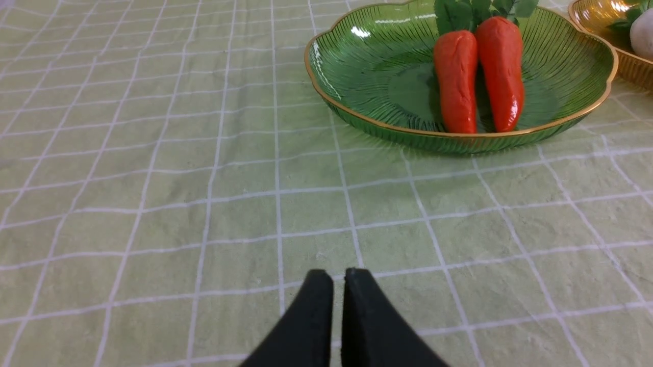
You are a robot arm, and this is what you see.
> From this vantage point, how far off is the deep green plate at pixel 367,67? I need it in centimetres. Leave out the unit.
43.9
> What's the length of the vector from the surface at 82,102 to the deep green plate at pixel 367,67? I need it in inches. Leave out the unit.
10.6
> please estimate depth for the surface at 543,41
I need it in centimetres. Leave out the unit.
42.4
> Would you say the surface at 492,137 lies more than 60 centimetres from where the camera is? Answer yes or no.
no
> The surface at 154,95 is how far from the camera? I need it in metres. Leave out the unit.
0.438
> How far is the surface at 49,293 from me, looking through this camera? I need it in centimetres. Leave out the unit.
26.9
